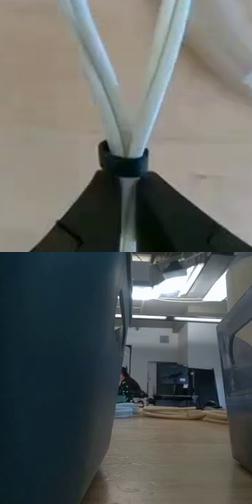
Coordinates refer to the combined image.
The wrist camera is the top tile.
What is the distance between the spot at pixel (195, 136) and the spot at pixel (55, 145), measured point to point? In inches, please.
approx. 2.5 in

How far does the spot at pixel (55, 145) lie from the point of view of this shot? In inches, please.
approx. 7.4 in

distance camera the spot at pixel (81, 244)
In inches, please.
approx. 2.7 in

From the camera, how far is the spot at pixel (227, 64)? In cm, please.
approx. 19.6 cm

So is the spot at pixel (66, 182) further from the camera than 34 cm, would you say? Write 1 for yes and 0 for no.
0

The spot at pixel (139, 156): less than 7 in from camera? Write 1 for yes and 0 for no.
1

